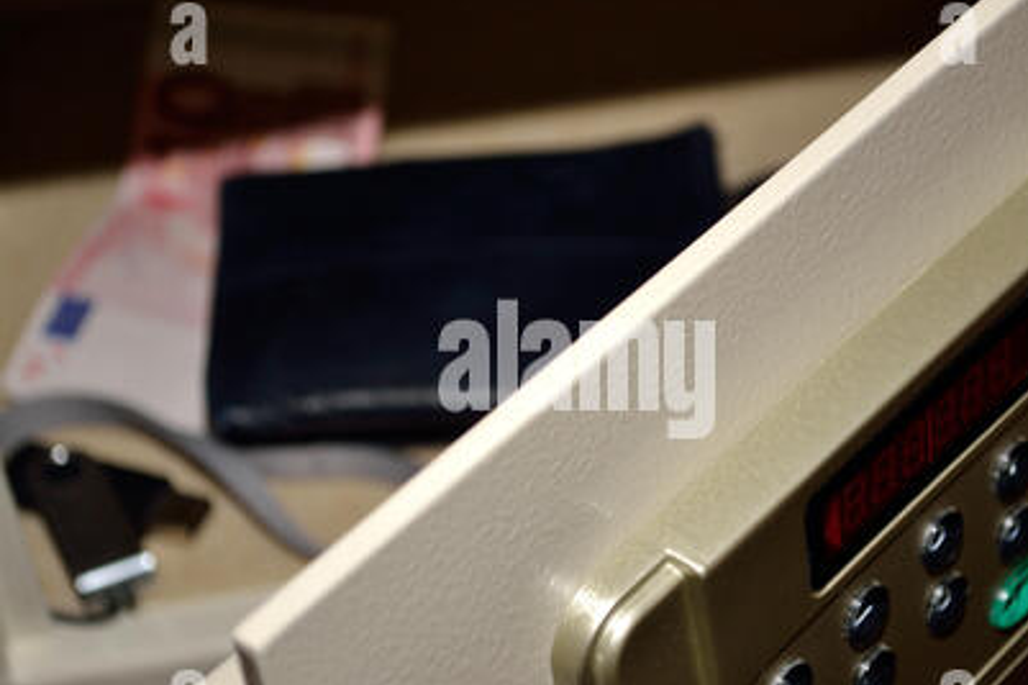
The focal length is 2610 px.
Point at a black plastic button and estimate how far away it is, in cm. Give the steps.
Pixel: (867, 617)
Endpoints: (854, 650), (878, 583)
Size in pixels = √((878 - 854)² + (650 - 583)²) = 71 px
Physical size ≈ 1.1 cm
Distance = focal length × physical size / size in pixels = 2610 × 1.1 / 71 = 40.4 cm
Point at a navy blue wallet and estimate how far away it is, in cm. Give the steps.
Pixel: (424, 273)
Endpoints: (208, 360), (716, 170)
Size in pixels = √((716 - 208)² + (360 - 170)²) = 542 px
Physical size ≈ 12.1 cm
Distance = focal length × physical size / size in pixels = 2610 × 12.1 / 542 = 58.3 cm
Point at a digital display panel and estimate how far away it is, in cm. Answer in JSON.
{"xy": [926, 437], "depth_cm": 39.4}
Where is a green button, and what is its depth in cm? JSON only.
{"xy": [1019, 593], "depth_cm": 43.5}
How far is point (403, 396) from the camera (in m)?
0.56
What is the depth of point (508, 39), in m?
0.65
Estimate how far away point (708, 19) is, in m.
0.65
